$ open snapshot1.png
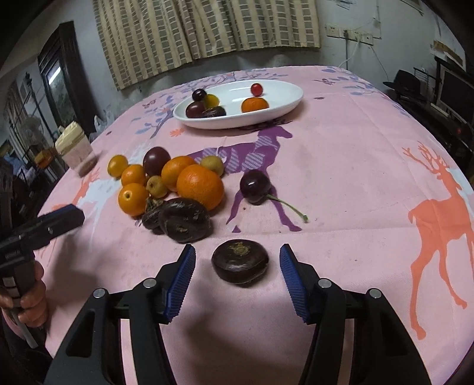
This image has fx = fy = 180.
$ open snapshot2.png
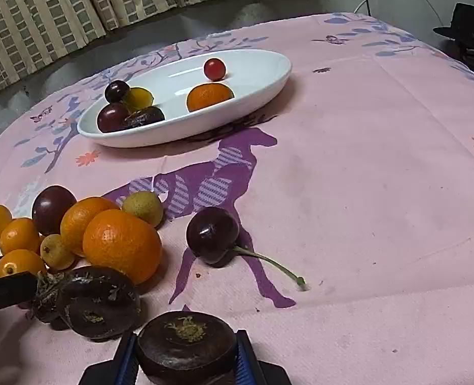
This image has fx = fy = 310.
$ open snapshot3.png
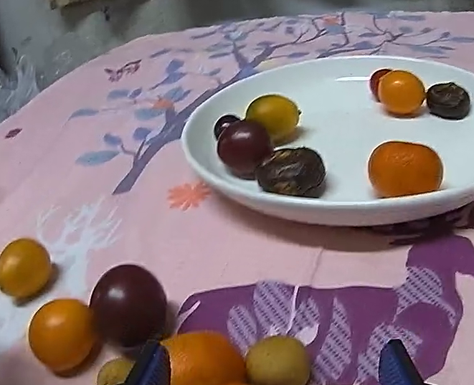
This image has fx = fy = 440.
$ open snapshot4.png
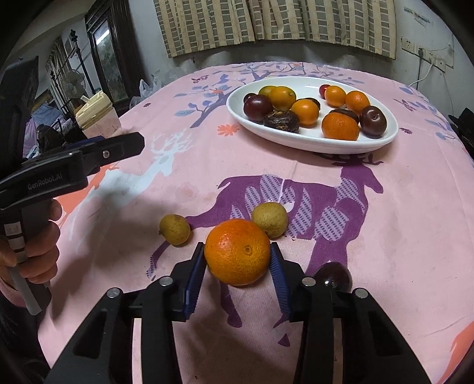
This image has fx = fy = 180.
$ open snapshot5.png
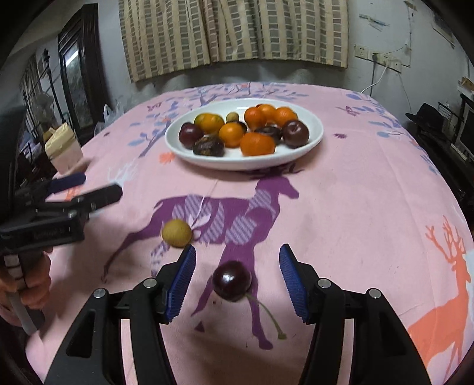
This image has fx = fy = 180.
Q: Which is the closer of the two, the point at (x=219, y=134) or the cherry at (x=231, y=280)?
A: the cherry at (x=231, y=280)
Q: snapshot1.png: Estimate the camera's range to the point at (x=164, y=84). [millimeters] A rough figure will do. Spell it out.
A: one thousand thirty-five millimetres
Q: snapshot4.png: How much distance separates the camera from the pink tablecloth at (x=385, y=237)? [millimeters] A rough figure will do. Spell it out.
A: one hundred eleven millimetres
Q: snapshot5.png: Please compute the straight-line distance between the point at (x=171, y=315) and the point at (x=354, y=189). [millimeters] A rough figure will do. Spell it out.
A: two hundred thirteen millimetres
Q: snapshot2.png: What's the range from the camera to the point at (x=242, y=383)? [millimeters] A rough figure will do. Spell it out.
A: eighty-nine millimetres
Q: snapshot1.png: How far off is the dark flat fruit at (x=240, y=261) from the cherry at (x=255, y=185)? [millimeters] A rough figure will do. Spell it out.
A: seventy-three millimetres
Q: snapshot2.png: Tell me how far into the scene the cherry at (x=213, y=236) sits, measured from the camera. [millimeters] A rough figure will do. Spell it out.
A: one hundred fifty-nine millimetres
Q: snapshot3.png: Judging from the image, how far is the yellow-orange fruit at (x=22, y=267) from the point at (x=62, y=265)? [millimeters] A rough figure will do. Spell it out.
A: thirty-five millimetres
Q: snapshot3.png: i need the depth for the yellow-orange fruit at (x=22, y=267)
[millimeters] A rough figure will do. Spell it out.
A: two hundred forty-nine millimetres
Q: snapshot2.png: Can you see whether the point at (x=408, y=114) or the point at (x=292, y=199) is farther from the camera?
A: the point at (x=408, y=114)
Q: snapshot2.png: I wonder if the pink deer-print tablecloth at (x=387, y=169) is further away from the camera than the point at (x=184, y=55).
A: no
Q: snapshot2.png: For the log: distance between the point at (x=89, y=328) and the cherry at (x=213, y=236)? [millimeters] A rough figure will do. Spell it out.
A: seventy-nine millimetres
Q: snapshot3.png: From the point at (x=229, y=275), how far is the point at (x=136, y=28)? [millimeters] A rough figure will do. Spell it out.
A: one thousand two hundred fifty-two millimetres
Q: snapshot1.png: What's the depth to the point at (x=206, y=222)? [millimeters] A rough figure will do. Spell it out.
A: one hundred forty-two millimetres
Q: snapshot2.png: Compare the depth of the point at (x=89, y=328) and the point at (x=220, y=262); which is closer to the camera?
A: the point at (x=89, y=328)
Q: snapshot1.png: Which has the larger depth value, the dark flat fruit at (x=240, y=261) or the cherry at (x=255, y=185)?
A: the cherry
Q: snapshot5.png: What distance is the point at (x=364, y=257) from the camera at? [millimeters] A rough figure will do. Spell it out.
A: one hundred twenty-eight millimetres
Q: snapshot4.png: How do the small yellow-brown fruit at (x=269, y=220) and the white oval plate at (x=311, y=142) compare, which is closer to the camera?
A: the small yellow-brown fruit
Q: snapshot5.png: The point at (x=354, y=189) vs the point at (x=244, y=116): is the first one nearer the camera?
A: yes
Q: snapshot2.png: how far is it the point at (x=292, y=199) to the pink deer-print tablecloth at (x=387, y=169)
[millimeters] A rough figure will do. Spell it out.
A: seventy-two millimetres
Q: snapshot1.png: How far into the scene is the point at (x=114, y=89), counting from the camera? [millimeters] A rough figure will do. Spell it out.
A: one thousand thirty-two millimetres
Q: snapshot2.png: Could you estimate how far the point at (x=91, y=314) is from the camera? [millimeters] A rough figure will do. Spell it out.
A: one hundred thirty millimetres
